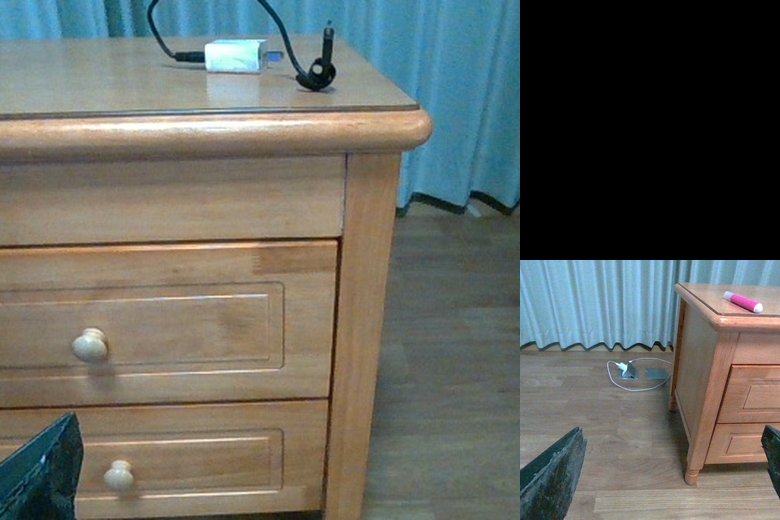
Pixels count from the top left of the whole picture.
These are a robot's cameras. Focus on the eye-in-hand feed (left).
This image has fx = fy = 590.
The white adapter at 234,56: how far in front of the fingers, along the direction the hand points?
43.8 centimeters

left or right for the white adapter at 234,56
left

